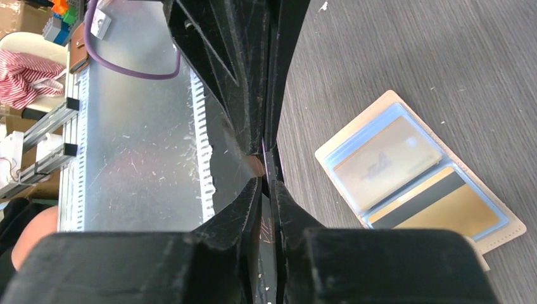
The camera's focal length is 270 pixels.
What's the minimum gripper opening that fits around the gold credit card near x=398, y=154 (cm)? 5.2 cm.
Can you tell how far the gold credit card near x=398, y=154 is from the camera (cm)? 25.4 cm.
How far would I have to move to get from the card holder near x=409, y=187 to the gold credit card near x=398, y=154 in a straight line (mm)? 31 mm.
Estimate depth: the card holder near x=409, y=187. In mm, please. 246 mm.
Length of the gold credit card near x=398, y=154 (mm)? 86 mm.
